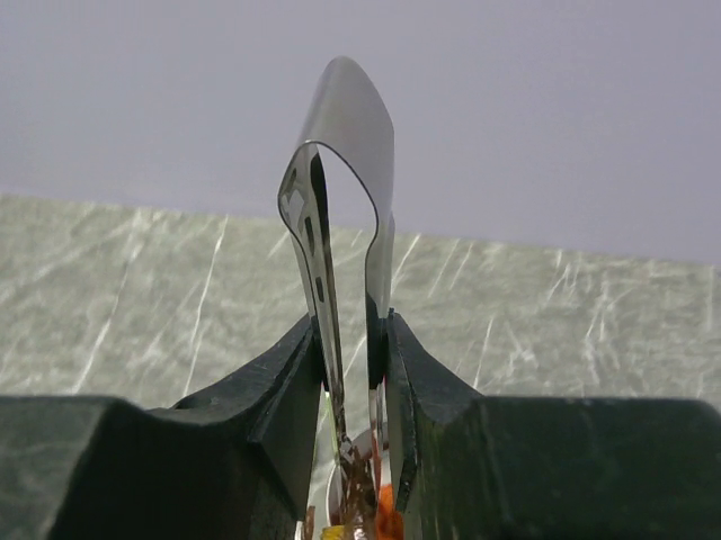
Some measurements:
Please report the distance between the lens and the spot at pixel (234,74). About 16.2 inches.
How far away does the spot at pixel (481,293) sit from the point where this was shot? About 18.6 inches.
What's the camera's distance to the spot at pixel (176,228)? About 21.7 inches.
